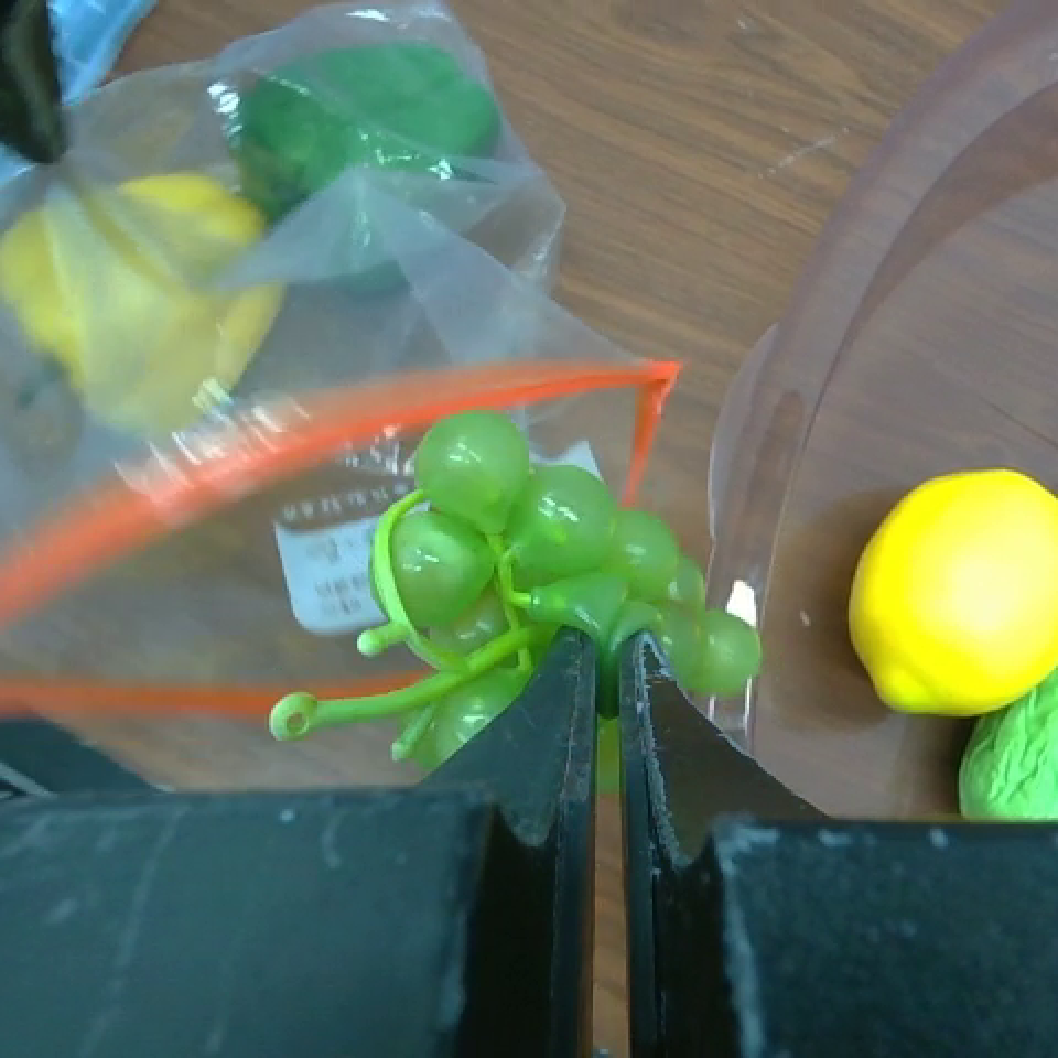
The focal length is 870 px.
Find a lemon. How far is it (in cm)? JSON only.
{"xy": [968, 578], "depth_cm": 25.2}
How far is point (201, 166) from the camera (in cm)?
32.8
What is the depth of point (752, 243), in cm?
34.7
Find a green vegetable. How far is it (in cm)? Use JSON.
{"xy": [1048, 759], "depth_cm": 26.2}
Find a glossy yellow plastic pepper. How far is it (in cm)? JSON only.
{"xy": [106, 270], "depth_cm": 32.1}
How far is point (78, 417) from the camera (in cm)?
31.9
